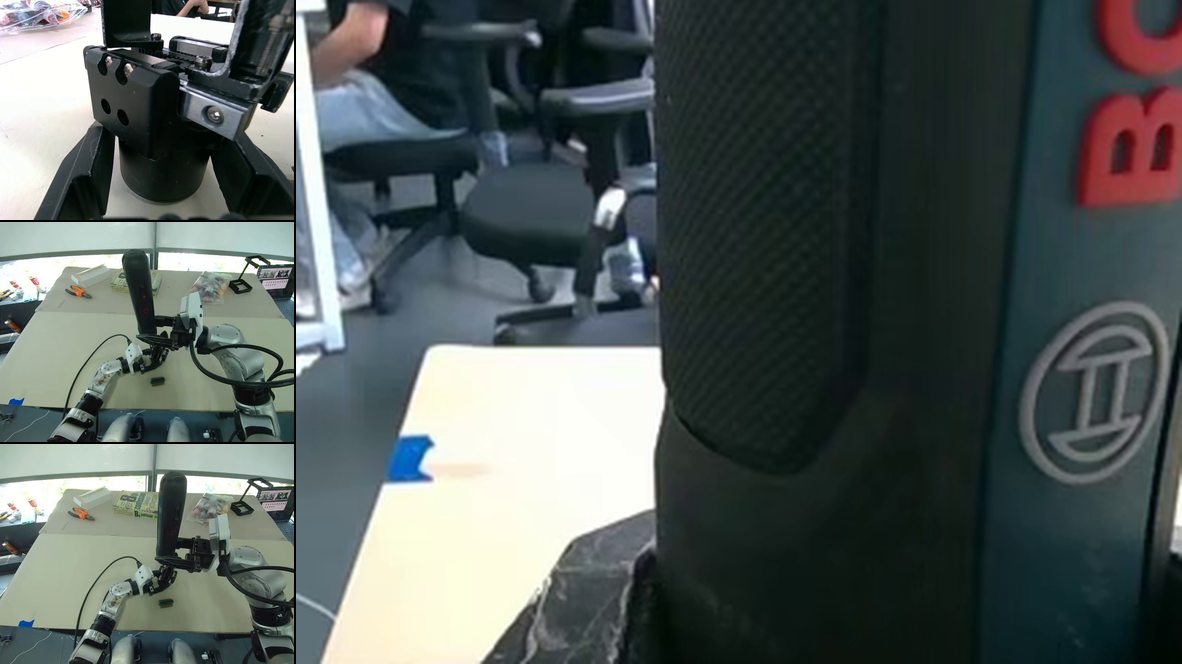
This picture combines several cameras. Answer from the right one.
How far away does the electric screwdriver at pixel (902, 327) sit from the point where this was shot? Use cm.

5.8cm

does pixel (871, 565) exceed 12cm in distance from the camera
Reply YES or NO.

NO

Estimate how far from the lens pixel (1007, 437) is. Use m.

0.059m

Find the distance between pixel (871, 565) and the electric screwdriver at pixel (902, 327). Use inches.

0.6in

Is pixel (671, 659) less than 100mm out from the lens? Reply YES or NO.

YES

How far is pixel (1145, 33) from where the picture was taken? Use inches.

2.2in

